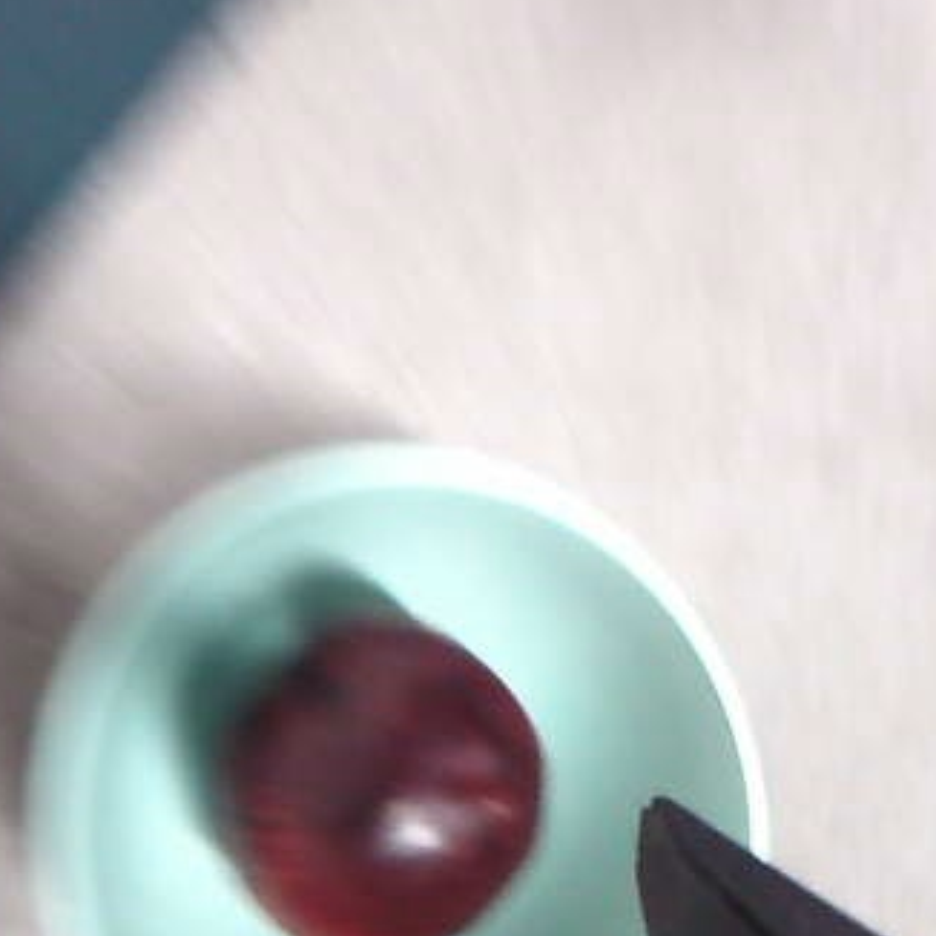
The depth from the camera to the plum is 210 millimetres.
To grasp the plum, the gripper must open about 54 millimetres.
